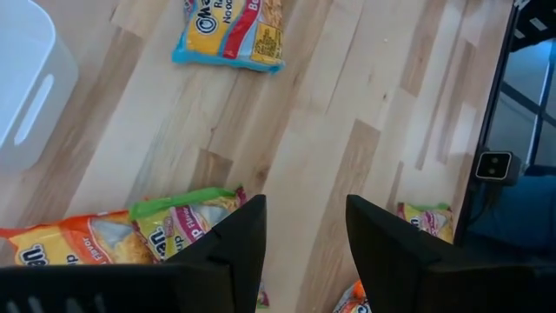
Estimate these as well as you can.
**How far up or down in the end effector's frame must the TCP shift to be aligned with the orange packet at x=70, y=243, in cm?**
9.3 centimetres down

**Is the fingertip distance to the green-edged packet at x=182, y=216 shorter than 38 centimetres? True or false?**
true

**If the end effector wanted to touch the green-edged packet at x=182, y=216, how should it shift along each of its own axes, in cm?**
10.4 centimetres left / 8.6 centimetres down / 13.4 centimetres forward

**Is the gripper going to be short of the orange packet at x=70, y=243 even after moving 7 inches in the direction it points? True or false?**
false

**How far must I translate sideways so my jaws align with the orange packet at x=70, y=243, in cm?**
18.9 centimetres left

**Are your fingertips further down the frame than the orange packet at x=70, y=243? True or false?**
false

